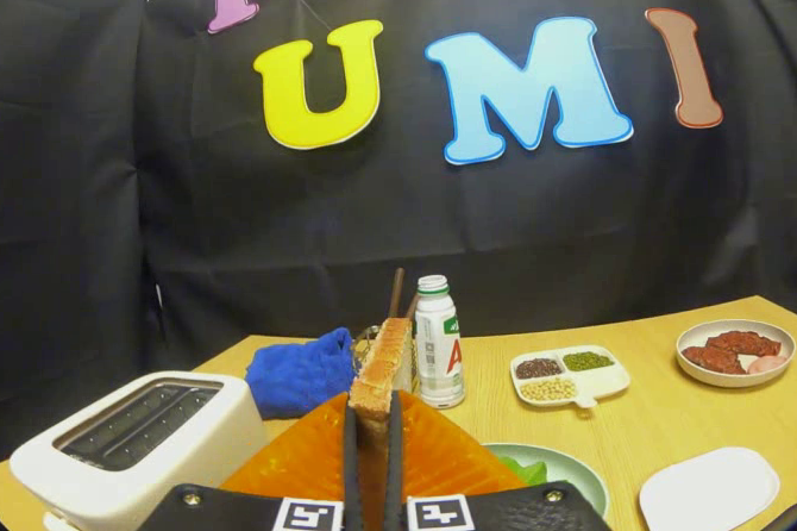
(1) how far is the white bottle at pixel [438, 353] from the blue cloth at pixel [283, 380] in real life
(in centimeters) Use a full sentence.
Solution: The straight-line distance between the blue cloth at pixel [283, 380] and the white bottle at pixel [438, 353] is 21.5 centimetres.
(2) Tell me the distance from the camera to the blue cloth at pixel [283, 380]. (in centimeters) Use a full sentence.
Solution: The distance between the lens and the blue cloth at pixel [283, 380] is 49.4 centimetres.
